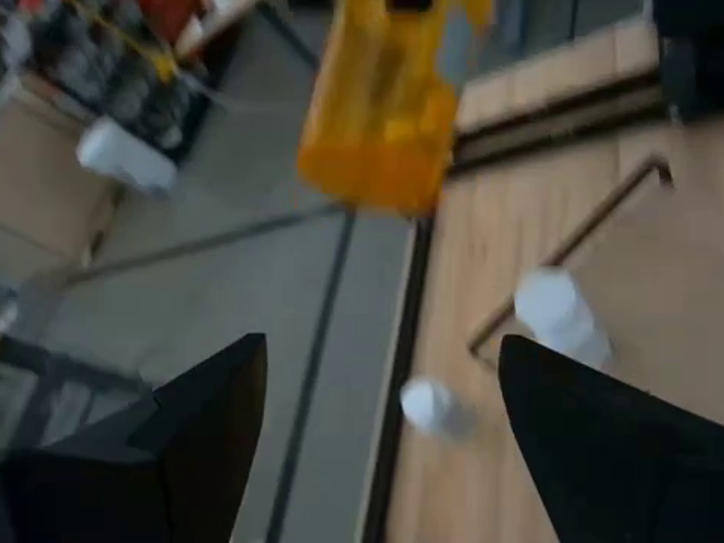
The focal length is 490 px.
Input: is it lined up with the bottle within 40 mm or not
Output: no
Input: How far must I push the gripper forward so the fingertips line up with the bottle?
Output: 23 mm ahead.
